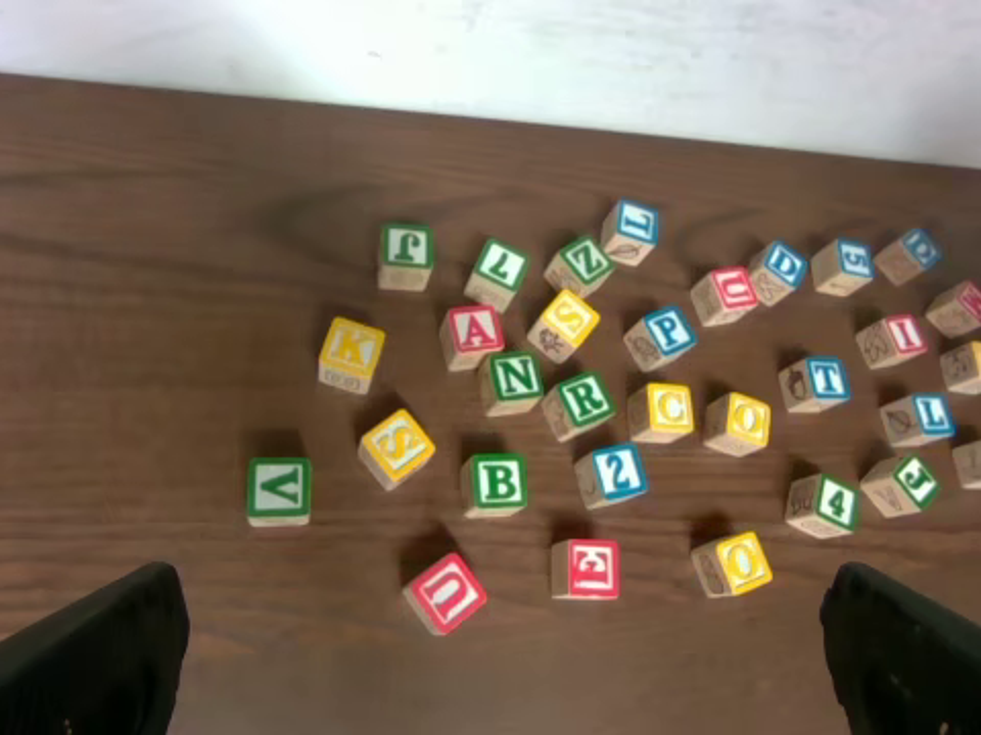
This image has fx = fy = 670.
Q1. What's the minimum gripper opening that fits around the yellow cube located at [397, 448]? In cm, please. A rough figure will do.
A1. 3 centimetres.

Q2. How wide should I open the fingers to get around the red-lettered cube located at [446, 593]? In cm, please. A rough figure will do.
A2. 3 centimetres.

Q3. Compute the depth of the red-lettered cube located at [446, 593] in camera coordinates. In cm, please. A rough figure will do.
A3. 34 centimetres.

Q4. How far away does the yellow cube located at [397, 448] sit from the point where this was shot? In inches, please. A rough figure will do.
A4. 14 inches.

